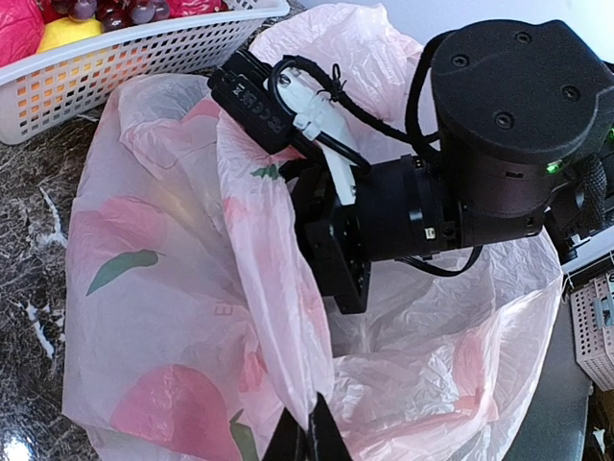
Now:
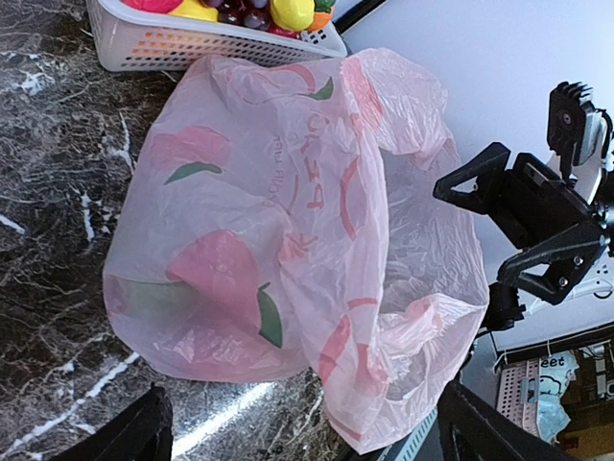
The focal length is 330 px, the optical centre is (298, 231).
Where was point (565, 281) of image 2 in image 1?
moved
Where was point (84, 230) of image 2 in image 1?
[41, 347]
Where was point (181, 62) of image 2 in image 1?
[91, 97]
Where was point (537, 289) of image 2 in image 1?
moved
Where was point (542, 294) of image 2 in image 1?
moved
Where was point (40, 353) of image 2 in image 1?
out of view
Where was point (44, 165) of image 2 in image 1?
out of view
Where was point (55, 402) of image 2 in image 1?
out of view
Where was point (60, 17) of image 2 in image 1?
out of view
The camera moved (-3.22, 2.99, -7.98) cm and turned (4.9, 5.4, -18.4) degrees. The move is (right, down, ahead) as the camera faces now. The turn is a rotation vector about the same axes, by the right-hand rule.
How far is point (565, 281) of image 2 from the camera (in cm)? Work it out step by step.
Same point in image 1: it moved, so can't triangulate
Depth by eye ≈ 17.8 cm
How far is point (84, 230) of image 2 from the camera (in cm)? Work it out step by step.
Same point in image 1: (41, 347)
Lens distortion: too large to triangulate
Depth by eye ≈ 21.6 cm
